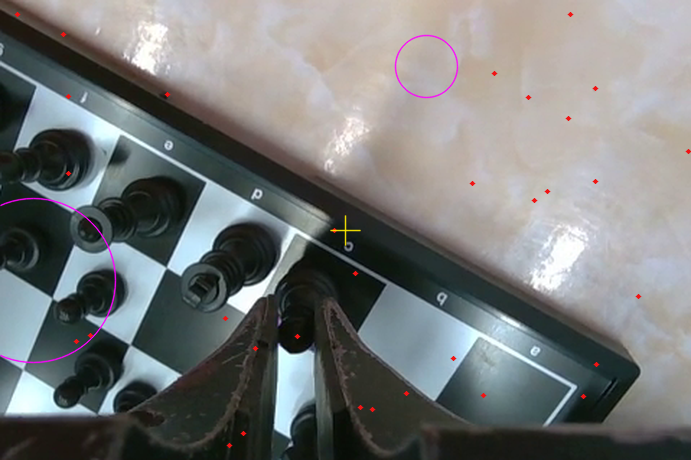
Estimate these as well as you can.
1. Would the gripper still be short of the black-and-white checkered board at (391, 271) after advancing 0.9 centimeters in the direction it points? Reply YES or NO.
YES
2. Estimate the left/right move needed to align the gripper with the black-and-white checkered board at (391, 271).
2.8 centimeters to the right
